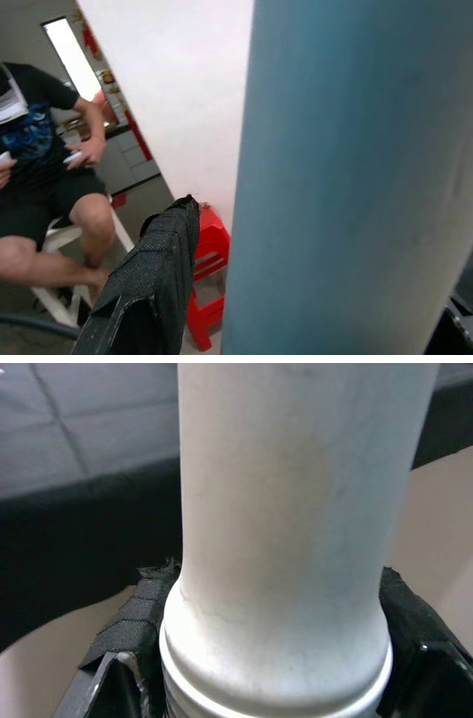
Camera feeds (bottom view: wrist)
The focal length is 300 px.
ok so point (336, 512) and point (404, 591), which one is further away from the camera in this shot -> Point (404, 591) is further away.
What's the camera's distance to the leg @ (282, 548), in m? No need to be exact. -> Maybe 0.05 m.
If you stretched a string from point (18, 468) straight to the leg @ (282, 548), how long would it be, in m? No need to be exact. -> Somewhere around 0.20 m.
